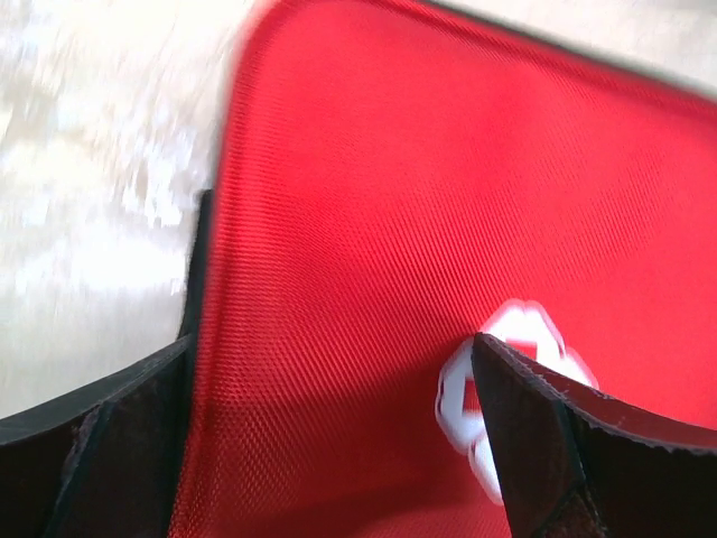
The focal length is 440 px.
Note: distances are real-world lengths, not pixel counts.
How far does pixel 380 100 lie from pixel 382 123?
0.034 feet

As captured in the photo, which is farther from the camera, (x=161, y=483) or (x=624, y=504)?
(x=161, y=483)

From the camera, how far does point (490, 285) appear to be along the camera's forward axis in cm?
15.7

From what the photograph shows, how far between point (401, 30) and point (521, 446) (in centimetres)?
15.8

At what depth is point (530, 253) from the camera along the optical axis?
0.540ft

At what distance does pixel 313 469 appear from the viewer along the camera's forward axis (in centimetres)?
14.1

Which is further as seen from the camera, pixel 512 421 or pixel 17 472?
pixel 512 421

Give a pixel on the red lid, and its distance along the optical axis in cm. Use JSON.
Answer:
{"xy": [370, 224], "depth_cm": 15.3}

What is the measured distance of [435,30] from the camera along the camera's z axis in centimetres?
17.9

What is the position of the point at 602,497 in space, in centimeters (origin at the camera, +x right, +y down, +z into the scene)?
(3.9, 3.7, 7.0)

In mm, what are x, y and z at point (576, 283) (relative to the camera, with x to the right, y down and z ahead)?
(82, 4, 169)

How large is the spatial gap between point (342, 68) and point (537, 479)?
14.9 cm

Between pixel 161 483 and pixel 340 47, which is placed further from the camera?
pixel 340 47

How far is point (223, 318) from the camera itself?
135 millimetres

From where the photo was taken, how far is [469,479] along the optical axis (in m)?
0.150

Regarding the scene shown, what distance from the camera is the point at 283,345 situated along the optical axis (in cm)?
14.0

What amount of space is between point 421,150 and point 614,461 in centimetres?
12.4

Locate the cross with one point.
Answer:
(510, 336)

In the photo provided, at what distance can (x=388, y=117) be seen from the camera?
0.166m
